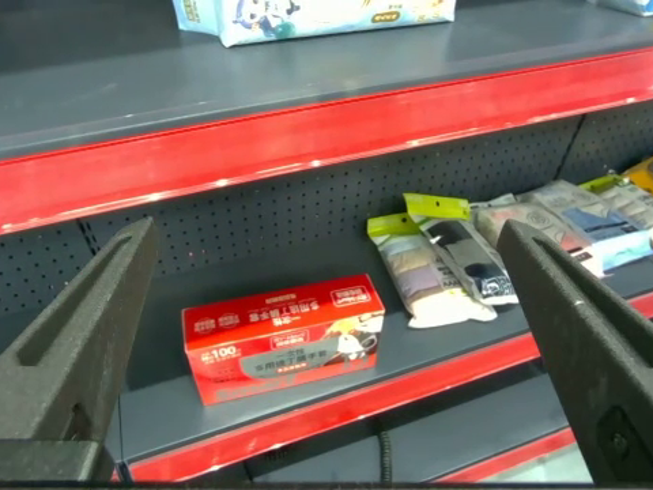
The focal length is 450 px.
How much more distant than the point at (627, 61) is the point at (301, 448)? around 49.9 centimeters
Is it the red box at (286, 339) or the point at (408, 219) that's farther from the camera? the point at (408, 219)
Any idea how far the red box at (286, 339) is from the point at (176, 219)? around 27.3 centimeters
How far back from the lens is the point at (230, 87)? around 28.9 centimeters
Is the point at (176, 219) or is the point at (208, 399) the farther one from the camera? the point at (176, 219)
What is the distance between the camera and the point at (328, 372)? around 56.6 centimeters
